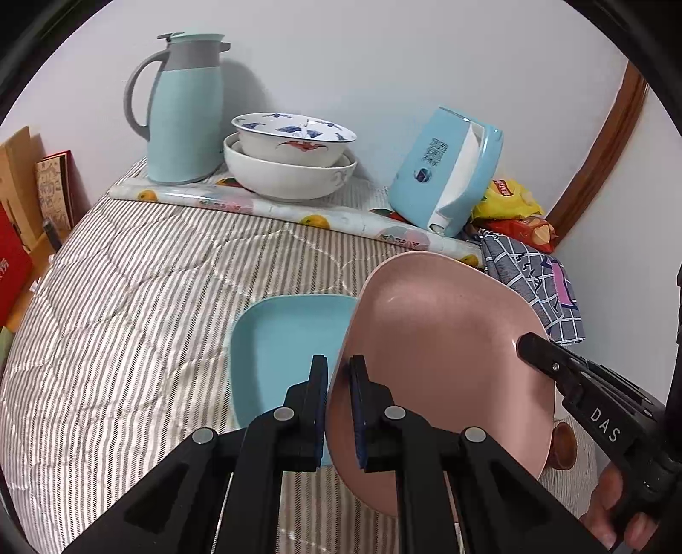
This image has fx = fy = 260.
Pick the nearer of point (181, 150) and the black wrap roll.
no black wrap roll in this image
Please compare the blue plate and point (515, 235) and say which is nearer to the camera.
blue plate
Where in the image can you see a pink plate?
(443, 367)
